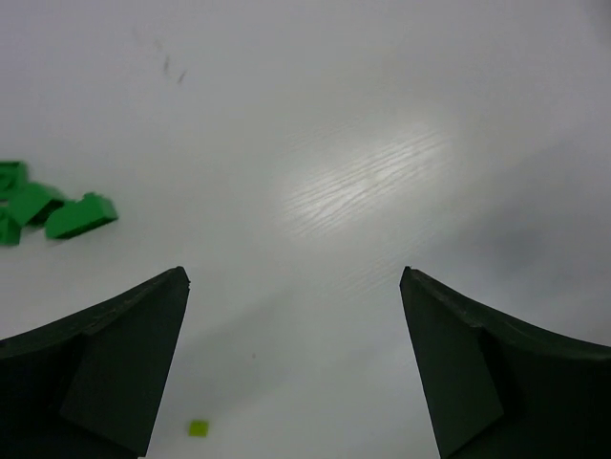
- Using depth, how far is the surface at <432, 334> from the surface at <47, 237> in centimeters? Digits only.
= 33.2
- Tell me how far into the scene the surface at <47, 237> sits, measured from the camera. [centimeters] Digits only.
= 31.6
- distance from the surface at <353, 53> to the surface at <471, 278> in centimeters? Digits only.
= 24.8
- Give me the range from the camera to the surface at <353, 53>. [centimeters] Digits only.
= 36.2
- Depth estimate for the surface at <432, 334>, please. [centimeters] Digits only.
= 11.3
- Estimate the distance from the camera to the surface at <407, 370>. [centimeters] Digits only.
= 35.4
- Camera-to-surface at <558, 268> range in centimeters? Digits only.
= 38.0
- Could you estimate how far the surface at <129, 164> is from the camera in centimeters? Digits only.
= 32.9
